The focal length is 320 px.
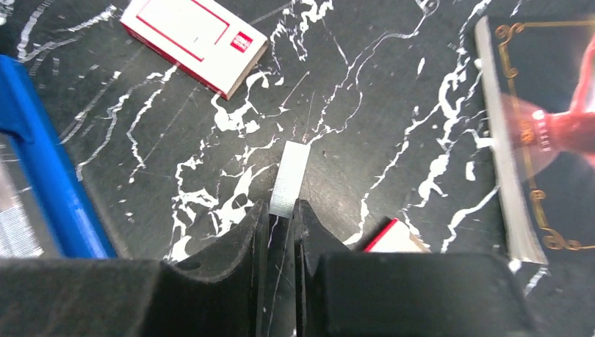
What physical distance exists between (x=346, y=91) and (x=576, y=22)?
15.2 centimetres

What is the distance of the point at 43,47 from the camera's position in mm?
171

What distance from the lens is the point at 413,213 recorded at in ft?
0.591

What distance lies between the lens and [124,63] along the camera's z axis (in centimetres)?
17.4

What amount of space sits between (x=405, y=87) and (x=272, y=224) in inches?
4.39

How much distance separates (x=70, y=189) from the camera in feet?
0.517

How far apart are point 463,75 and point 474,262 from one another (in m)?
0.191

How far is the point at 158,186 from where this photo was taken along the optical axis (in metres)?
0.169

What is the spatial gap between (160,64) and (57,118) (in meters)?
0.061

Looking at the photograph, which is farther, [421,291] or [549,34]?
[549,34]

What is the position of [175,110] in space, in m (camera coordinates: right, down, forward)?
(-0.067, -0.032, 0.174)

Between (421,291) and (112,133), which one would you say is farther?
(112,133)

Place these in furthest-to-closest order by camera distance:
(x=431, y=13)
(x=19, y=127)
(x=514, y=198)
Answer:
(x=431, y=13)
(x=514, y=198)
(x=19, y=127)

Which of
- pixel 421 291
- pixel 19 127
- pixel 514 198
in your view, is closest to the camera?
pixel 421 291

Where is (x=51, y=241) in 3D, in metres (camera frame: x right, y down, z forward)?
(-0.108, 0.032, 0.138)

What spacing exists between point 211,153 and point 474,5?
0.186 metres

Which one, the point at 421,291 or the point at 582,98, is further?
the point at 582,98

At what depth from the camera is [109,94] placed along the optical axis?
172 mm

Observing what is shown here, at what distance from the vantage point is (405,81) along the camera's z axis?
189 mm

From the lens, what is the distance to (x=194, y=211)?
0.555ft

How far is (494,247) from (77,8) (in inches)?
10.70

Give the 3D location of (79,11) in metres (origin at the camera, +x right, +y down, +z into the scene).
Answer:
(-0.121, -0.087, 0.175)

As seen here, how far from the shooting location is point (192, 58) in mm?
167
